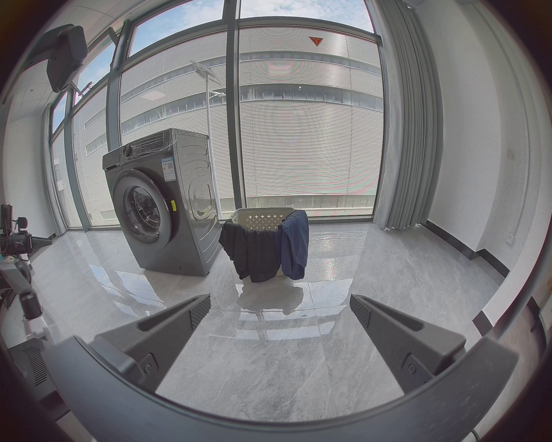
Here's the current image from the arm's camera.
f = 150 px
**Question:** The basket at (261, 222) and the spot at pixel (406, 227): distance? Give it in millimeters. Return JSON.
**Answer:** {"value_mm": 1590}

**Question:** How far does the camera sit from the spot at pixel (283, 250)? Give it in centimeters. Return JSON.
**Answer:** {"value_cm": 72.4}

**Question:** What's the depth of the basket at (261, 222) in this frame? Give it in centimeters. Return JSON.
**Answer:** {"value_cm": 98.2}

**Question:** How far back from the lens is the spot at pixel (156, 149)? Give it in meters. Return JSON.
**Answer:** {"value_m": 0.520}

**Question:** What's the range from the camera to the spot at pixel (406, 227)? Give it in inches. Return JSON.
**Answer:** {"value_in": 53.1}

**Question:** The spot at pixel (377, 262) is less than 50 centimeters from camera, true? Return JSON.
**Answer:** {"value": false}

